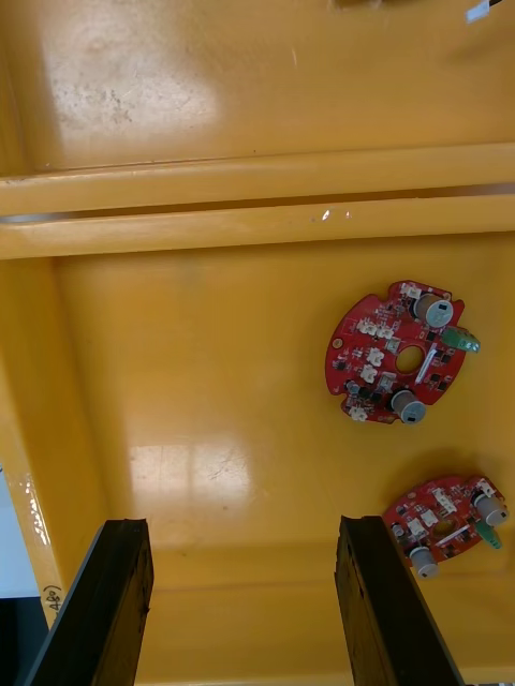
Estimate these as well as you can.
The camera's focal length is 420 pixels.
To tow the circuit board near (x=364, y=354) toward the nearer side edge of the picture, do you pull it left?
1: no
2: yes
1
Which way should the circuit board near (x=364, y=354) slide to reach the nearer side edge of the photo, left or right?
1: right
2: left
1
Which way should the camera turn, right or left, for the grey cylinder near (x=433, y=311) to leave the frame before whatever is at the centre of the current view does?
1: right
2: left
2
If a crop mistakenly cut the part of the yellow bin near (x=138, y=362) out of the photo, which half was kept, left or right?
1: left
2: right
2
